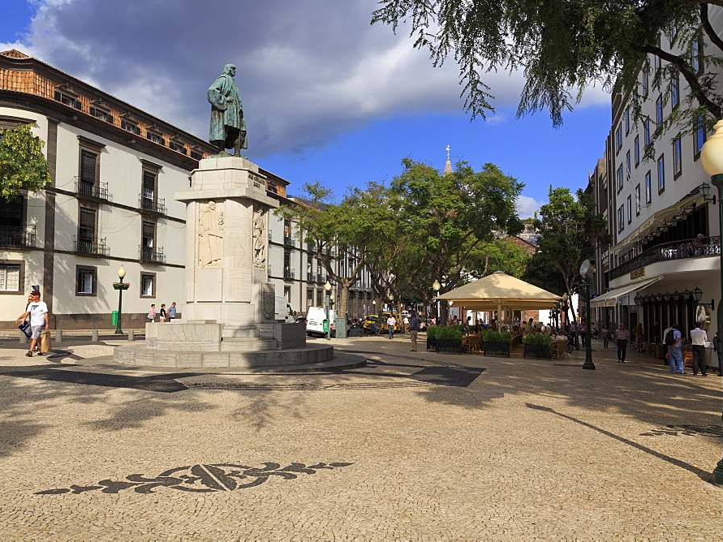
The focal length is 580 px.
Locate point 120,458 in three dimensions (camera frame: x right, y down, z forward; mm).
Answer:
(-2509, 1948, 6000)

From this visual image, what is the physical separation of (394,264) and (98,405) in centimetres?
3694

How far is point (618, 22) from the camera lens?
9.69 metres

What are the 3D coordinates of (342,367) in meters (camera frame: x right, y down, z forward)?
(-0.50, 2.49, 14.91)

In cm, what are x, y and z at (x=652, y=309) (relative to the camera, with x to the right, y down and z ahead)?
(1502, 199, 3021)

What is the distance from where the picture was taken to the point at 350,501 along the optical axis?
4808 millimetres

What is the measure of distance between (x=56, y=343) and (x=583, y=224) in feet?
95.6

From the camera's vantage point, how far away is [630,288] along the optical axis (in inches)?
984

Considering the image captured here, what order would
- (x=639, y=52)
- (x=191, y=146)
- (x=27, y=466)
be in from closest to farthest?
(x=27, y=466)
(x=639, y=52)
(x=191, y=146)

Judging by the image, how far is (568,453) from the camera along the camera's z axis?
6585 mm

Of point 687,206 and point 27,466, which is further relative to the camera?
point 687,206

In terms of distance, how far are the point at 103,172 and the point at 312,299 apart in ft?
113

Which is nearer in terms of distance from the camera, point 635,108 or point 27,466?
point 27,466

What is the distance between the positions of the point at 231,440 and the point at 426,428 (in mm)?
2620

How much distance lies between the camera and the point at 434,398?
412 inches

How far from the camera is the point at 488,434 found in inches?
297

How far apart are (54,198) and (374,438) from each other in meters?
33.5

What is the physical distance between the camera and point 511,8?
923 cm

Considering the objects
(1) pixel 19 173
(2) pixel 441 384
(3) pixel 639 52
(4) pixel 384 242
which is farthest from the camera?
(4) pixel 384 242

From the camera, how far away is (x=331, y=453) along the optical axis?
636 centimetres

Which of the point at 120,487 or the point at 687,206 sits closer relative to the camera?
the point at 120,487

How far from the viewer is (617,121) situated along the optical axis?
42.2 meters

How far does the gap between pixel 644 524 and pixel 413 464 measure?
7.39 ft
